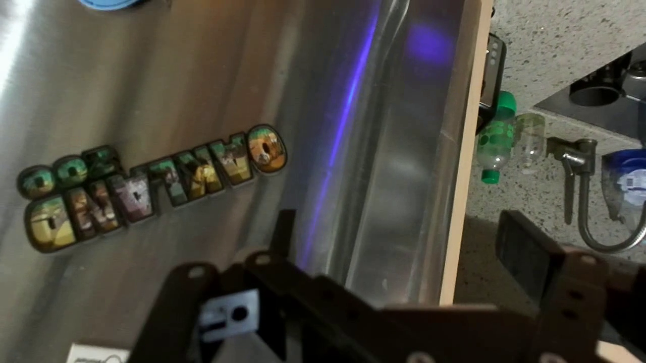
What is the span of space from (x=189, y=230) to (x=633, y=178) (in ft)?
4.66

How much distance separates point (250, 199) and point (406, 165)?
11.7 cm

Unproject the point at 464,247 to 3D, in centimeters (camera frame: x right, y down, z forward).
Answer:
(41.5, 19.6, 110.8)

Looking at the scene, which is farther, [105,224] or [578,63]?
[578,63]

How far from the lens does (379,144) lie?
0.893ft

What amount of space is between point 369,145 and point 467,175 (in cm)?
15.0

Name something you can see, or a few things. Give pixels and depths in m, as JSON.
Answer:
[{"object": "letter-shaped magnet", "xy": [151, 191], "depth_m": 0.222}, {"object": "green-capped bottle", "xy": [497, 136], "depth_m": 1.018}, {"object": "faucet", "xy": [585, 201], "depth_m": 1.188}, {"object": "door", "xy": [201, 101], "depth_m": 0.246}]

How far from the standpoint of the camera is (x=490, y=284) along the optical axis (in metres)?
1.10

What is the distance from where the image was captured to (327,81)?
27.1cm

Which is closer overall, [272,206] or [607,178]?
[272,206]

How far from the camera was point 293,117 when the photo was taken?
259 millimetres

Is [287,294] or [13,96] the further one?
[13,96]

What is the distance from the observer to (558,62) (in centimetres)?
89.2

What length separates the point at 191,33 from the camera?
0.26 m

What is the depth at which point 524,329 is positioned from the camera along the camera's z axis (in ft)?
0.28

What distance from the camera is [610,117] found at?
3.788 feet

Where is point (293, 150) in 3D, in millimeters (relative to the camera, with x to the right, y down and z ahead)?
(-22, -22, 254)

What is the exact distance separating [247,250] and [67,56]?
168 mm
